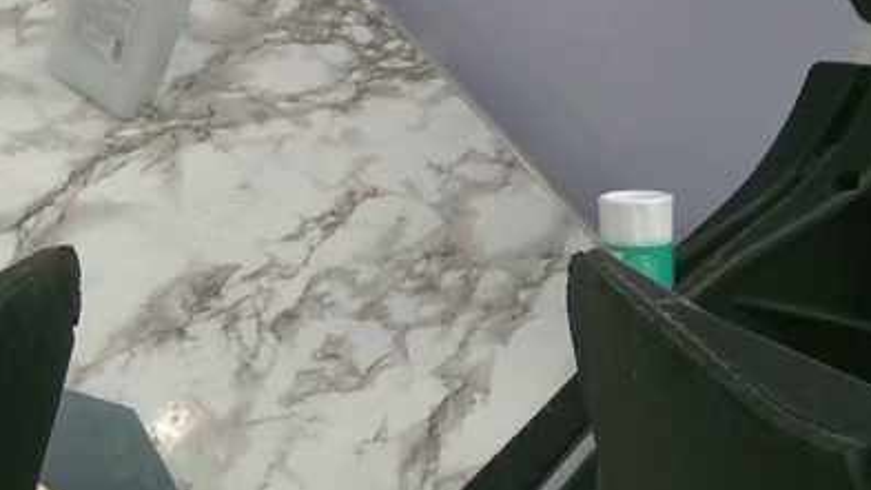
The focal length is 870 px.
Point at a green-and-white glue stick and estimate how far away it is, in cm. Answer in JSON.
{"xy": [634, 218], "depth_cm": 23.6}
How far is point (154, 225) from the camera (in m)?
0.587
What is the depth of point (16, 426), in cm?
12.2
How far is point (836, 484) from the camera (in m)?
0.068
